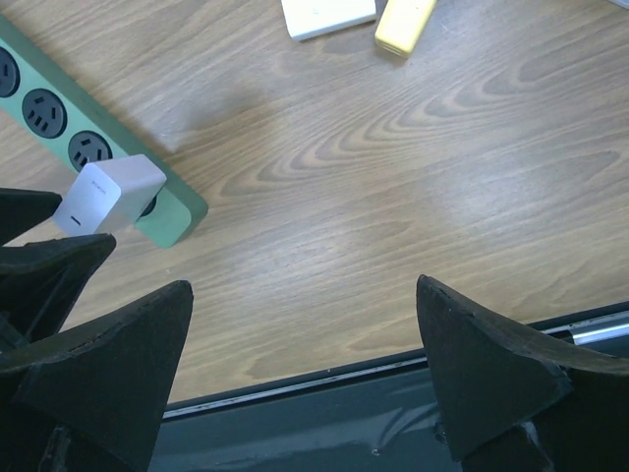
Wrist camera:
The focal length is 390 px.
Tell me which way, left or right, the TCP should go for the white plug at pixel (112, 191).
left
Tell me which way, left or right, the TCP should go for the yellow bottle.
right
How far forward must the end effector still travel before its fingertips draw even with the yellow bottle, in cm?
about 16.7 cm
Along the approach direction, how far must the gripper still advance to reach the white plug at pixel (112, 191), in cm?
about 9.7 cm
